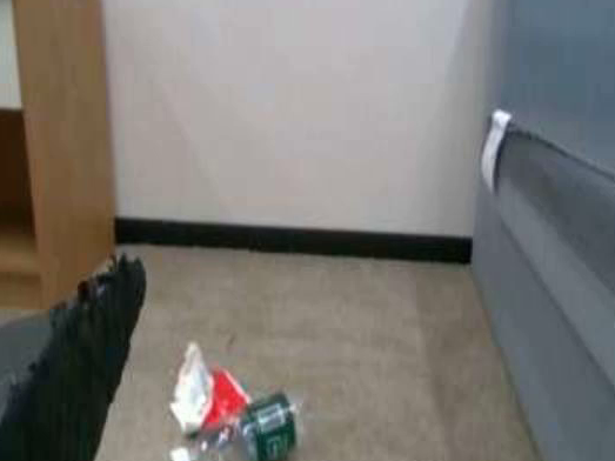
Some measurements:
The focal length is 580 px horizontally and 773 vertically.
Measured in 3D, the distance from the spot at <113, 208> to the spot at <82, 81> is 242 mm.
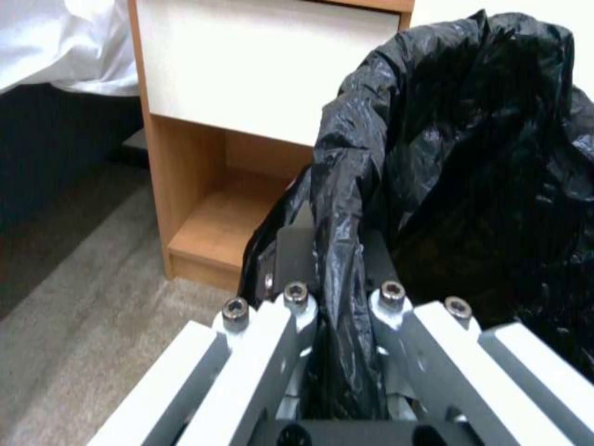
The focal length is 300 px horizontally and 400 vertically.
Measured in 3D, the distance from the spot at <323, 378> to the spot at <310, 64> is 373 mm.
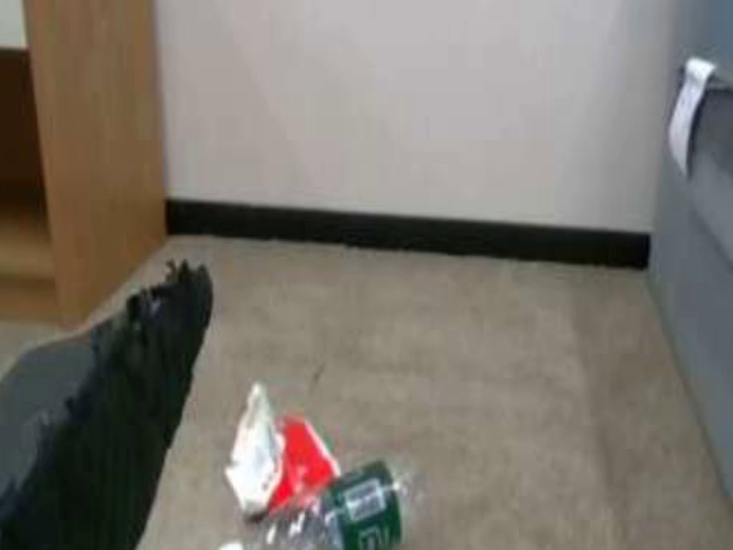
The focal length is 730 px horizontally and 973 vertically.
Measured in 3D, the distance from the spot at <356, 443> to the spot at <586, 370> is 328 mm.
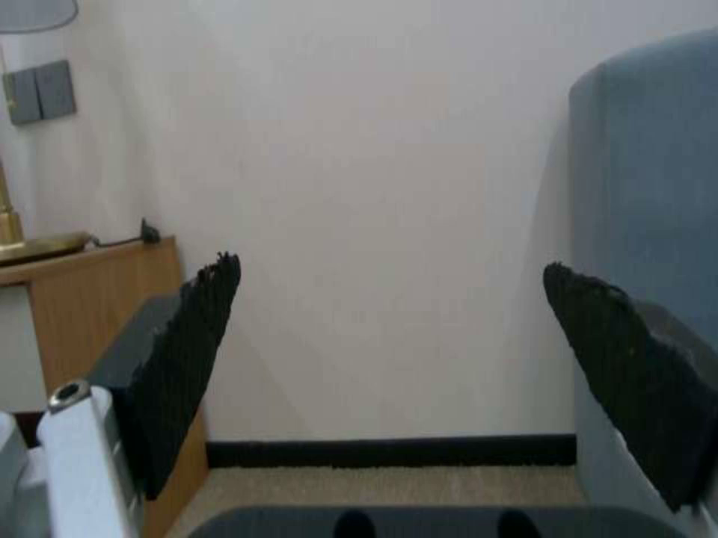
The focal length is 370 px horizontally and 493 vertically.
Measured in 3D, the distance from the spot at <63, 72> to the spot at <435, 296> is 952 mm.
